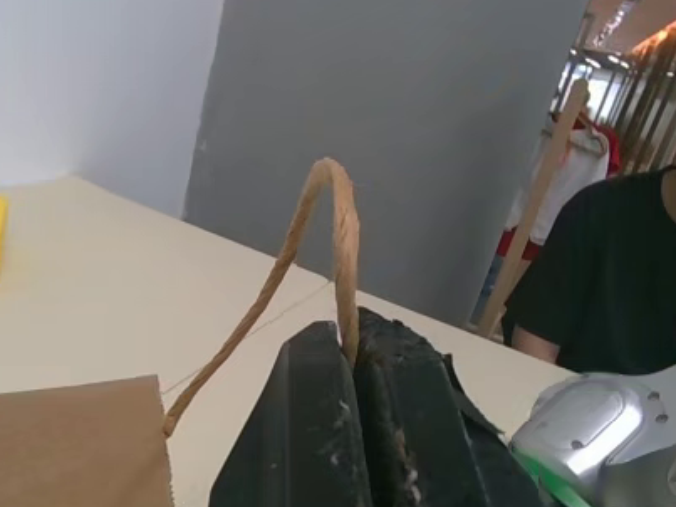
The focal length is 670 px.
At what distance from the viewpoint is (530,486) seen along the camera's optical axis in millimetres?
62

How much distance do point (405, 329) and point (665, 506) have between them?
252mm

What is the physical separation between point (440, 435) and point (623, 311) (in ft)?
3.113

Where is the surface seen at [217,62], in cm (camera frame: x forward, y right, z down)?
(100.2, -18.3, -28.6)

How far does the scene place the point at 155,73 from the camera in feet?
2.964

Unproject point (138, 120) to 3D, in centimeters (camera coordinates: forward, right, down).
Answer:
(90.9, -27.6, -18.4)

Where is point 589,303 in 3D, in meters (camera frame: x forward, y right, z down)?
(0.943, 0.351, 0.071)

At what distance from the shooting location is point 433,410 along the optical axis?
6.8 cm

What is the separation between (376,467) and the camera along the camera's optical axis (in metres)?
0.065

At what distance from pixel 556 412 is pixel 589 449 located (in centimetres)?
2.3

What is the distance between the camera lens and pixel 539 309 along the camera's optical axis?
95.5 cm

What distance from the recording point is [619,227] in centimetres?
93.7

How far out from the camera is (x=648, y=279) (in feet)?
3.039

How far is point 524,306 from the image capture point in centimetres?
96.5

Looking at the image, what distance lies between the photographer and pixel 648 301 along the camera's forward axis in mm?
926
